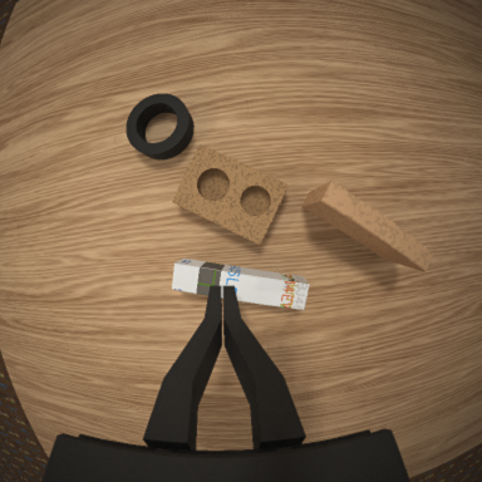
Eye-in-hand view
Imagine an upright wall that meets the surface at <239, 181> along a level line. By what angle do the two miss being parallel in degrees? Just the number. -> 89
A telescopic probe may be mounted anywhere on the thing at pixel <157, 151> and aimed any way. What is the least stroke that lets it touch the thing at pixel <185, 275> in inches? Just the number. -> 3
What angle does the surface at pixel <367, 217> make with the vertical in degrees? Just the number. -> 90
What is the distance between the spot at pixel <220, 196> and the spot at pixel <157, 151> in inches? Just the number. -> 2
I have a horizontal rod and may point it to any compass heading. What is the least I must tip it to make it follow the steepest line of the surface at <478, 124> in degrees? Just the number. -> 0
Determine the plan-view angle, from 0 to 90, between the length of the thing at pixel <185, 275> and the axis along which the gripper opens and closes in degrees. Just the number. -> 9
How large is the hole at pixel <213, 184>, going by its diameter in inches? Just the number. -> 1
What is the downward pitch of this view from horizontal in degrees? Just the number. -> 86
